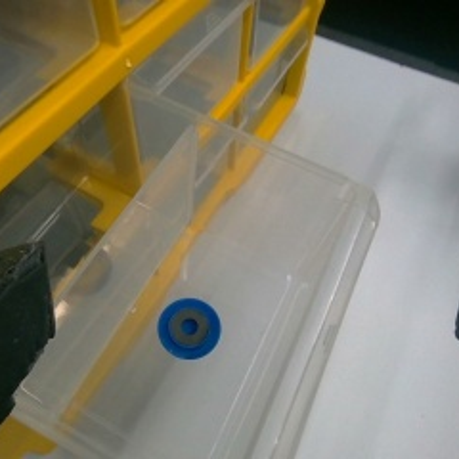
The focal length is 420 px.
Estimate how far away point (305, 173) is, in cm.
15.8
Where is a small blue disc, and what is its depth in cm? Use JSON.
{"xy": [188, 327], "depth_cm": 19.6}
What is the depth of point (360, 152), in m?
0.433
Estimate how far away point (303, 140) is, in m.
0.439
